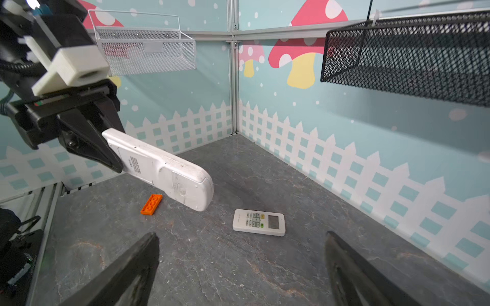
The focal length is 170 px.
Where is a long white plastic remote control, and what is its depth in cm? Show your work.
Location: (164, 169)
Endpoints: (106, 141), (213, 196)
Apparent size = √((213 - 106)² + (196 - 141)²) = 120 px
Physical size ≈ 13.9 cm
Depth = focal length · physical size / apparent size = 170 · 13.9 / 120 = 19.7 cm
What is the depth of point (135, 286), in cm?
8.0
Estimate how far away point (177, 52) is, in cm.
55.1
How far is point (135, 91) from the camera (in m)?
0.629
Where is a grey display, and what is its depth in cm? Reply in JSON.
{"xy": [273, 222], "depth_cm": 43.8}
